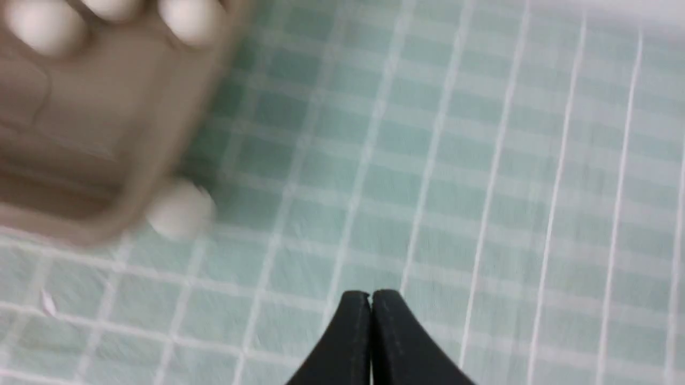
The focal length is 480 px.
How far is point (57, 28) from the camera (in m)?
0.337
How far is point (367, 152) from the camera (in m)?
0.356
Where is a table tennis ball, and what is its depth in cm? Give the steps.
Pixel: (191, 16)
Endpoints: (165, 22), (221, 22)
Span in the image = 221 - 165 = 56 px
True span ≈ 4.1 cm
Depth = focal length * true span / span in the image = 480 * 4.1 / 56 = 35.1 cm
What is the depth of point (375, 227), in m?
0.343
